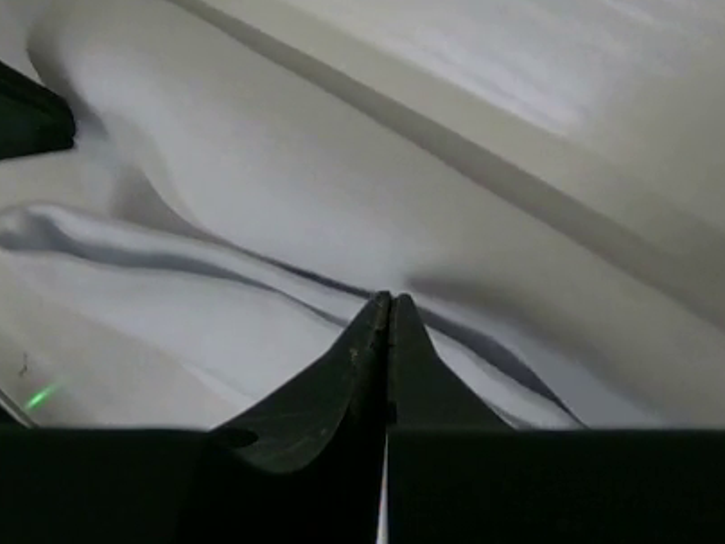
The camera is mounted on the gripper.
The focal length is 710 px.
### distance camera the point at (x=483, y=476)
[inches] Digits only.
1.3

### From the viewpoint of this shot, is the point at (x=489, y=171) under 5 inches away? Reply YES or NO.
NO

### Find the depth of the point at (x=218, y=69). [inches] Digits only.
7.2

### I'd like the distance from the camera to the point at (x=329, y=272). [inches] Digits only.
7.1

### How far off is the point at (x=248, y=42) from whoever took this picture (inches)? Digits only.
7.5

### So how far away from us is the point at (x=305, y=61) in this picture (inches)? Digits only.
7.1

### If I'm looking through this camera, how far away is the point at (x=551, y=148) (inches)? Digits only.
5.8

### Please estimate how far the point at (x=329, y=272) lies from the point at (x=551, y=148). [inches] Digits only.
2.6

